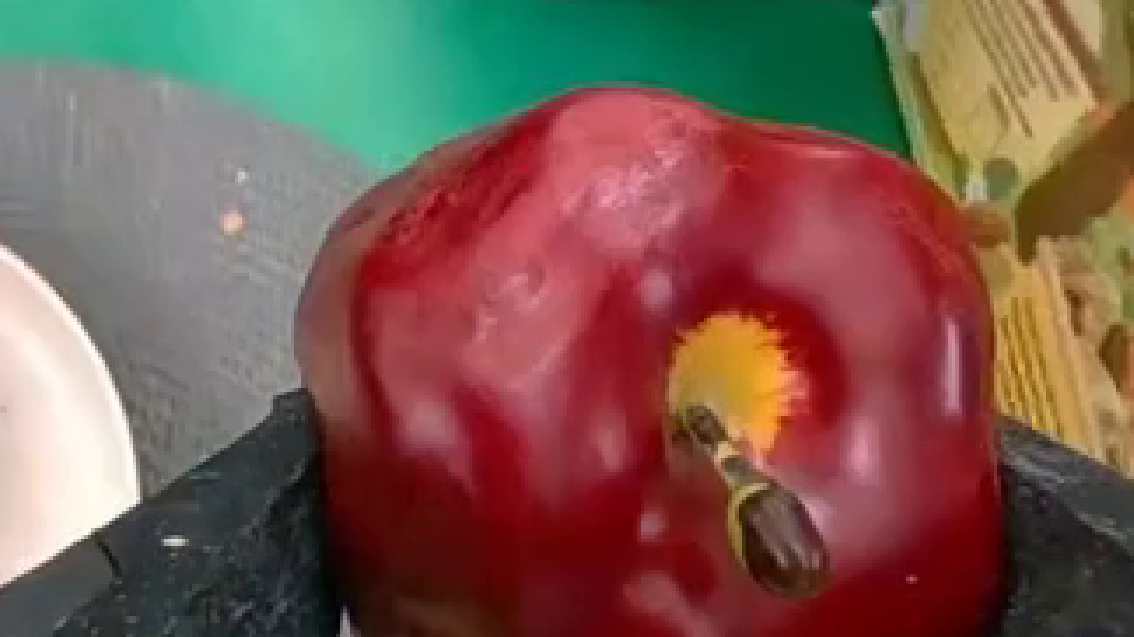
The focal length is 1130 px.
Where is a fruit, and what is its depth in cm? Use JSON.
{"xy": [649, 330], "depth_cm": 8.0}
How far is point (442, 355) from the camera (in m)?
0.080
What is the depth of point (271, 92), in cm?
33.8
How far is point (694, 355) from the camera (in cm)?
8.3
